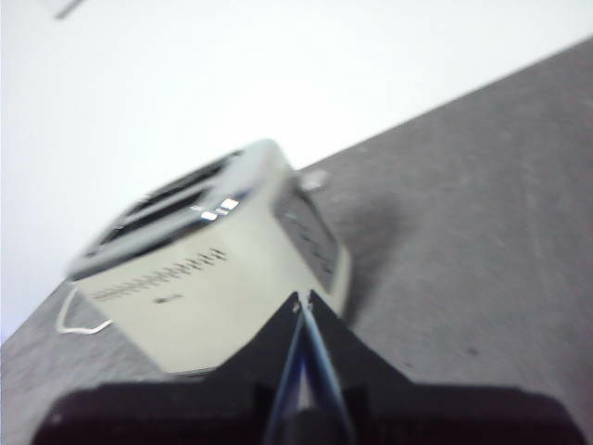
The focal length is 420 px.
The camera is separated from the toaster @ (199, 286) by 37 centimeters.
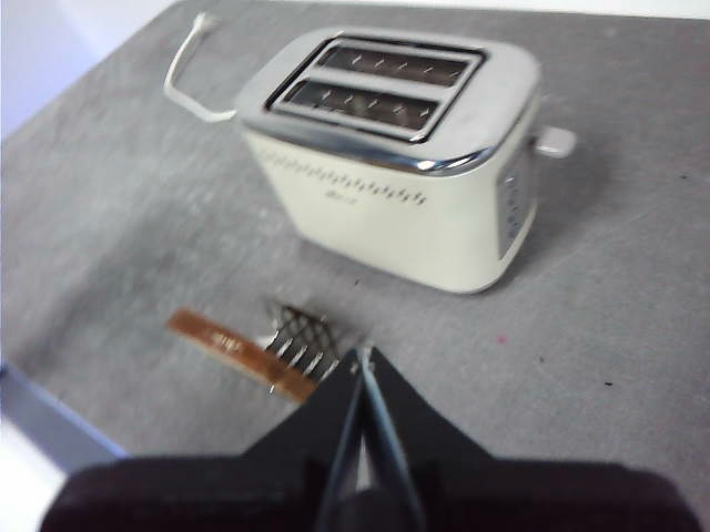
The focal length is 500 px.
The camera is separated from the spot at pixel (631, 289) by 45 centimeters.
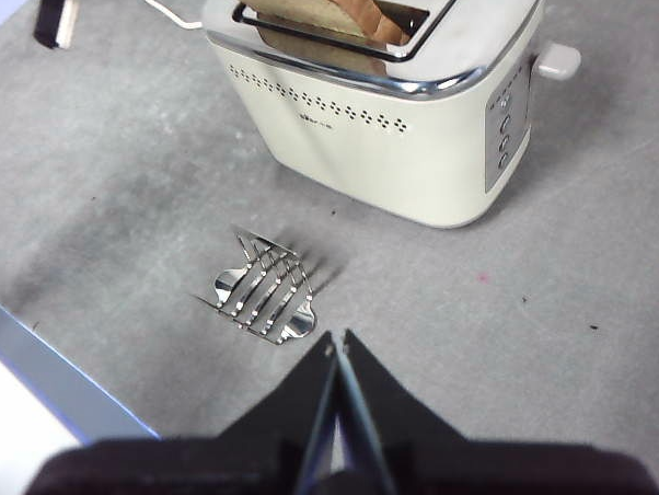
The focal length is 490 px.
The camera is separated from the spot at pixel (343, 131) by 38 centimeters.
